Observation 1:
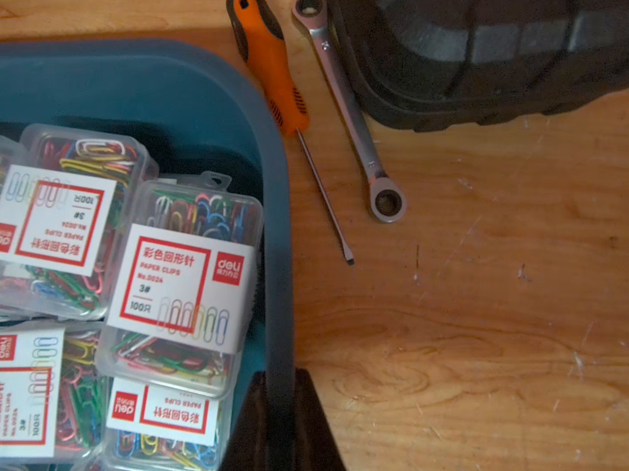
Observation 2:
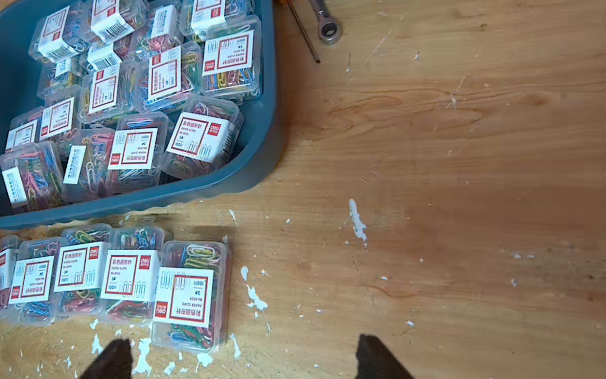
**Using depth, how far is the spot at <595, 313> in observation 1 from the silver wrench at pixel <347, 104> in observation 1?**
approximately 156 mm

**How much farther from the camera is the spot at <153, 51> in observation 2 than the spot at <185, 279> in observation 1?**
206 mm

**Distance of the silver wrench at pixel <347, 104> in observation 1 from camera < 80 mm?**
no

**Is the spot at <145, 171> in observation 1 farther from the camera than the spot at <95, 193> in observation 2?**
no

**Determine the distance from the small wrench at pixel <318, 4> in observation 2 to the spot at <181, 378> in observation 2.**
approximately 308 mm

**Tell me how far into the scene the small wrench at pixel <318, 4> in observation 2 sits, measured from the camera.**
approximately 306 mm

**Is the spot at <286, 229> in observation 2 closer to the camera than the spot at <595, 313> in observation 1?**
no

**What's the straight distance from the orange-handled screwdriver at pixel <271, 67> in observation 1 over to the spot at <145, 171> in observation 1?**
approximately 84 mm

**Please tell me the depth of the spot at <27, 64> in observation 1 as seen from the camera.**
approximately 102 mm

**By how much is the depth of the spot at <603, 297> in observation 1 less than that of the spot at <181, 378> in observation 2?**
92 mm

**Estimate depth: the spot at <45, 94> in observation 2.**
approximately 341 mm

